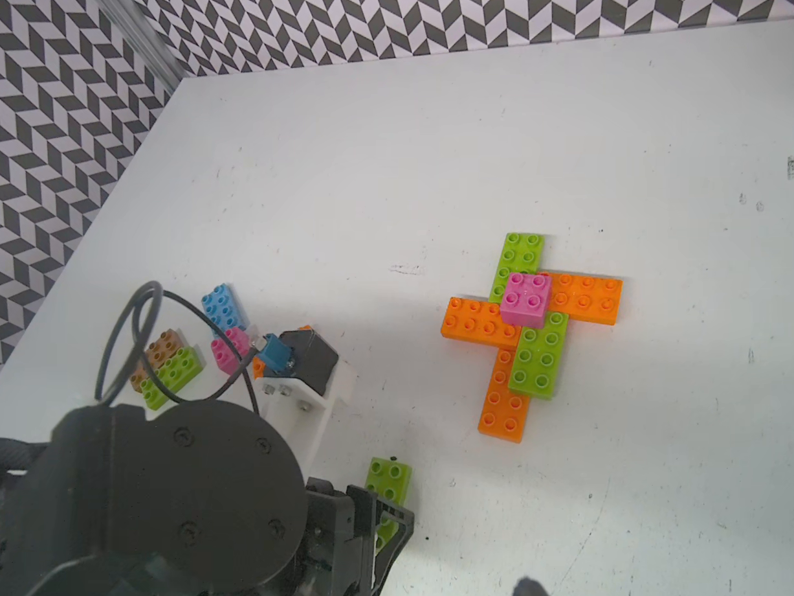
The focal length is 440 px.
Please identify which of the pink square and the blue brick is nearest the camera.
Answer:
pink square
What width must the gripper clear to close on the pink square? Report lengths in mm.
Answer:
32
